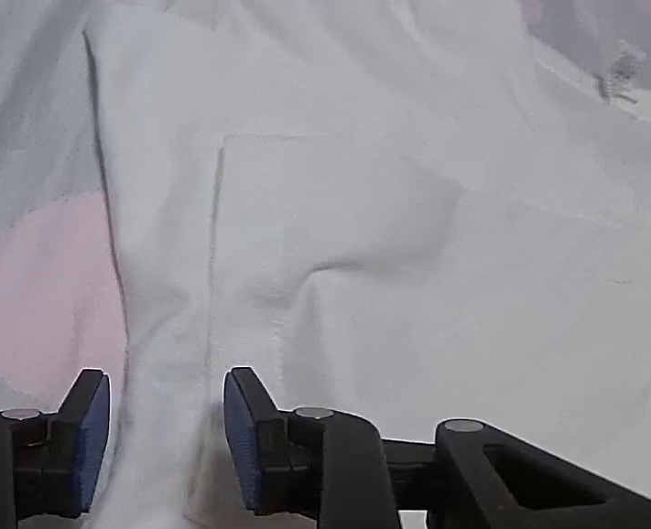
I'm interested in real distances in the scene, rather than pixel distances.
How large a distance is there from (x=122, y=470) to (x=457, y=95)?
0.211m

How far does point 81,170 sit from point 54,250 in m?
0.030

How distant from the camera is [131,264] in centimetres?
19.2

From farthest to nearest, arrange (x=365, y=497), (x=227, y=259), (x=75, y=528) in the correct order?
1. (x=227, y=259)
2. (x=75, y=528)
3. (x=365, y=497)

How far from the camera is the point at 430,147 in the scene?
27.0cm

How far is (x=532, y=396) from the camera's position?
23.3 cm

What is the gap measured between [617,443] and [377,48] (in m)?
0.188

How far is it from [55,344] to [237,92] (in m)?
0.113

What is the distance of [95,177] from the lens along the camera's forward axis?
207 millimetres

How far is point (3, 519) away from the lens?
0.069 m

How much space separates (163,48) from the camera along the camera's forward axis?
0.236 meters

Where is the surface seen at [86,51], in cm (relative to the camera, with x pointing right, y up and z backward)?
(-8.5, 7.8, -22.8)

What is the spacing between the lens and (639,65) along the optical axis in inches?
14.85

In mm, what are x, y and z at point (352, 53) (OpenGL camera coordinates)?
(13, 86, -273)

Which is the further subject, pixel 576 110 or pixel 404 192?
pixel 576 110

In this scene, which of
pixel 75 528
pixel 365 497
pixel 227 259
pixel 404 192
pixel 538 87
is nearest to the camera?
pixel 365 497

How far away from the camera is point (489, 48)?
1.032 feet

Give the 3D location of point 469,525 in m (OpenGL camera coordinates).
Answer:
(0.020, -0.034, -0.083)

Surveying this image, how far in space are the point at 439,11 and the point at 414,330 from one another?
163 mm

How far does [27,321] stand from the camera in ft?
0.587

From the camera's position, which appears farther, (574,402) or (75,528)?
(574,402)

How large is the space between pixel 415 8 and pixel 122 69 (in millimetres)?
146
